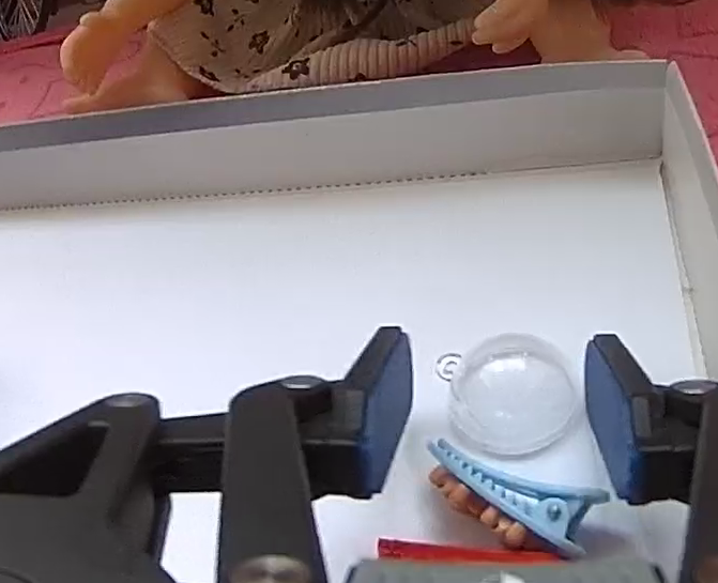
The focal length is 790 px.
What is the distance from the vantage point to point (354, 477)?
100mm

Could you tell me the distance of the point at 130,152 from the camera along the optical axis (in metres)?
0.25

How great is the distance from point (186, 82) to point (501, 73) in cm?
13.6

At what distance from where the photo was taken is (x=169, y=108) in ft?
0.80

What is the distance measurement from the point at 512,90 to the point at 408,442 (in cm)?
10.1

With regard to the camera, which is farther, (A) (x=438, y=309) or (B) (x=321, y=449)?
(A) (x=438, y=309)

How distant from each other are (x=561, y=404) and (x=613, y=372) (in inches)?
2.50

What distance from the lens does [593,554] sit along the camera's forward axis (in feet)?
0.49

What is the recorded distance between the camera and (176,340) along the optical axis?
0.22 m

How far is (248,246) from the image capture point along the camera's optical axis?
0.24 meters

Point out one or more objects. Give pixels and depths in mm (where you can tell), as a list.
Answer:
- blue hair clip (516, 490): 149 mm
- shallow white tray (302, 137): 235 mm
- clear plastic dome (512, 394)

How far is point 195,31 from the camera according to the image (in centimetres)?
30.0

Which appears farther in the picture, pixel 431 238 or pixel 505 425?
pixel 431 238

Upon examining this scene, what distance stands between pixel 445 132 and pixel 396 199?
25 millimetres

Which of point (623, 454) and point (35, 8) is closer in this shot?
point (623, 454)

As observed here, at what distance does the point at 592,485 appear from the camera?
16.0 centimetres

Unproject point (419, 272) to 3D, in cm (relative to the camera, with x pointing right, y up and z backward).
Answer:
(1.6, 0.5, -21.3)

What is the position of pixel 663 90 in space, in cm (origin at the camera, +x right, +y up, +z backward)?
(8.3, 5.4, -20.2)
